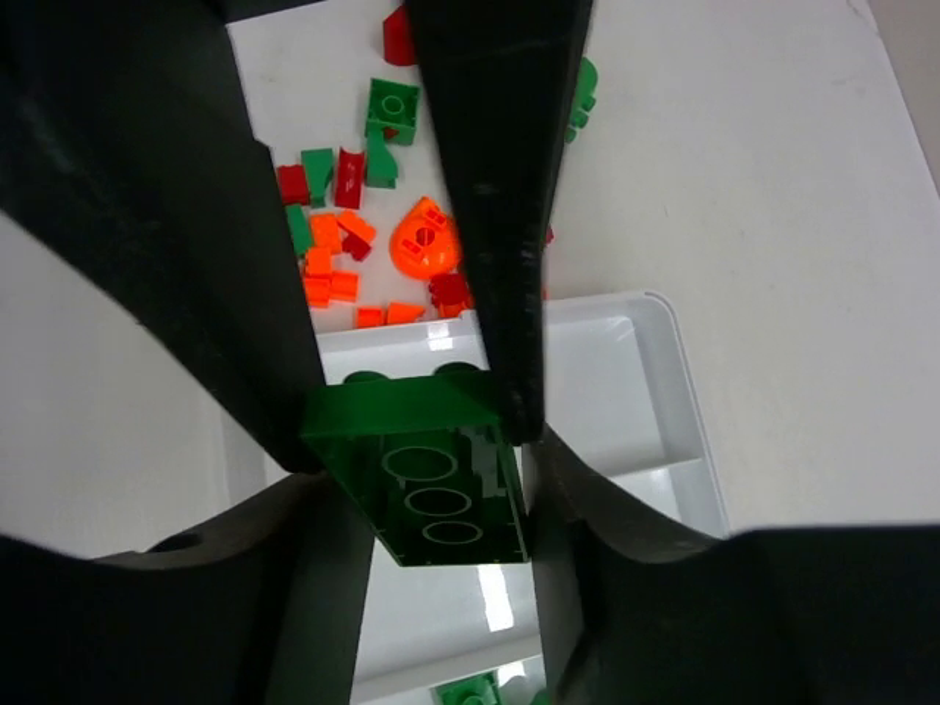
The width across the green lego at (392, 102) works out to 3.0cm.
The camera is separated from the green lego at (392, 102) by 36.6cm.
